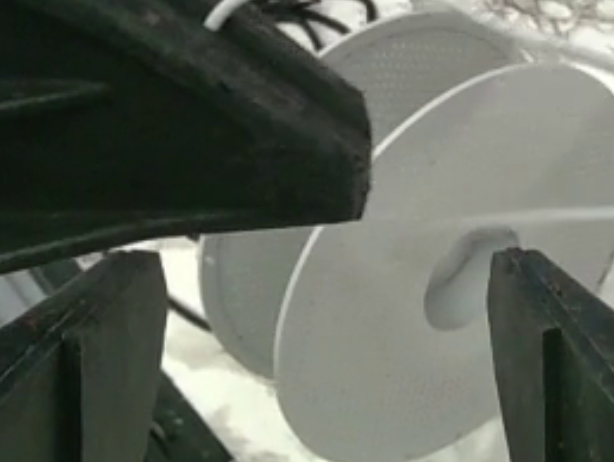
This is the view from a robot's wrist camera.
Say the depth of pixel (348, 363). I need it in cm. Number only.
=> 38.3
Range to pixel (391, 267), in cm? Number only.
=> 36.9
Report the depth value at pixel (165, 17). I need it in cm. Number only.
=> 11.2
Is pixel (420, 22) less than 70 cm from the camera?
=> Yes
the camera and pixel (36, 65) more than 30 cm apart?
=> No
